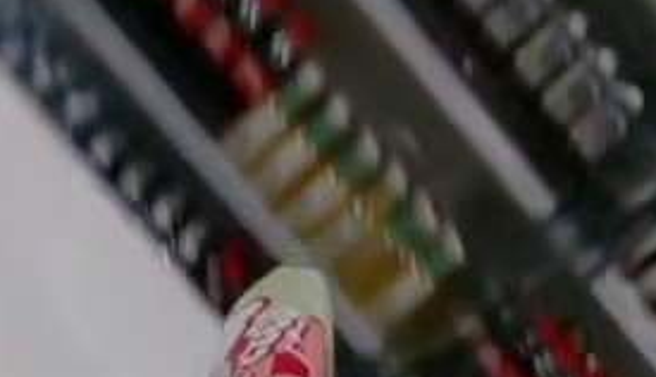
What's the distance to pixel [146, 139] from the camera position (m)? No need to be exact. around 1.5 m
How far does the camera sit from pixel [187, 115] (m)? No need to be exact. around 1.2 m
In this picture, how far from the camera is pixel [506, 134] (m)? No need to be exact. around 1.3 m
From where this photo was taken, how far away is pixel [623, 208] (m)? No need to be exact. around 1.2 m
